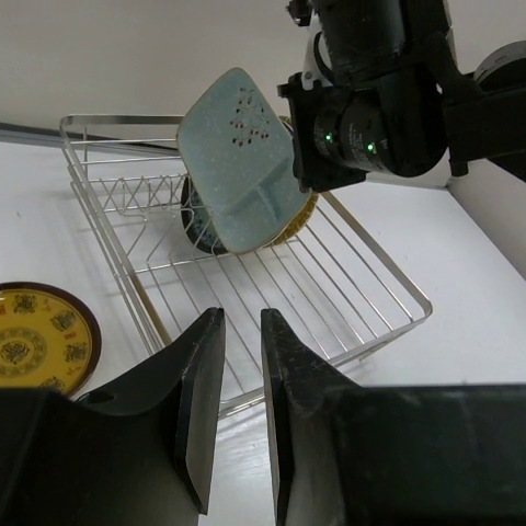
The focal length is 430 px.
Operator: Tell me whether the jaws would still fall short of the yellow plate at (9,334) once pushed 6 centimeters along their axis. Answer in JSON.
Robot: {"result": true}
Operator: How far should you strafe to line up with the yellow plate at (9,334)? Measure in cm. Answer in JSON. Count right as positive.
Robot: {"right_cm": -23.6}
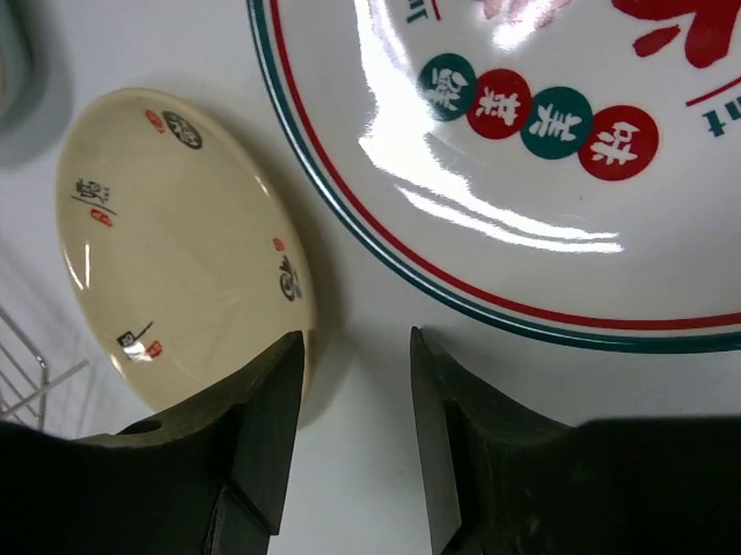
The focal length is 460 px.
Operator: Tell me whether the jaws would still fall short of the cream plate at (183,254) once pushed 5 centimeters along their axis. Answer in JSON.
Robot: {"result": true}
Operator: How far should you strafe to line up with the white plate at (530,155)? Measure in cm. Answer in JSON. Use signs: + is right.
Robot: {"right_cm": 4.6}
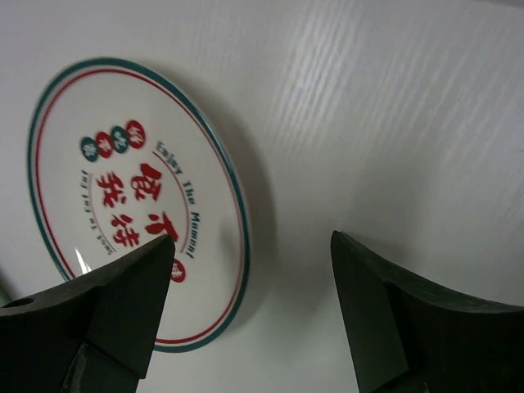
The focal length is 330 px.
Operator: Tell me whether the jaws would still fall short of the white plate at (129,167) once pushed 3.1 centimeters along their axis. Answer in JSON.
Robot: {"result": true}
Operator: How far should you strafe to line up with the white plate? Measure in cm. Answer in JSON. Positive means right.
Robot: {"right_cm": -7.6}
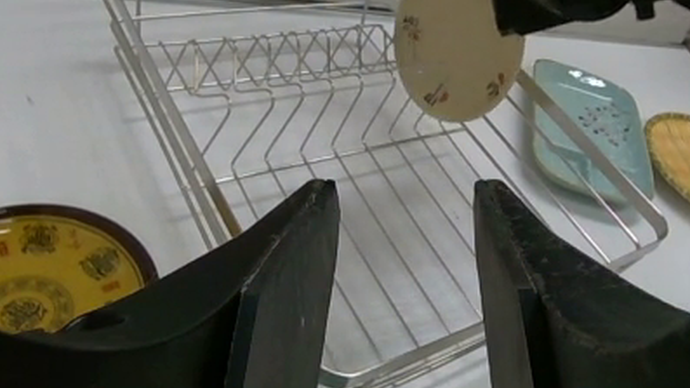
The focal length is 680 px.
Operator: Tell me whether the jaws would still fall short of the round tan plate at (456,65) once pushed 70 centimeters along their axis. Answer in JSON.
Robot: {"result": false}
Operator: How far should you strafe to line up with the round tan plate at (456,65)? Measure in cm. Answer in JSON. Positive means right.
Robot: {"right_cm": 2.9}
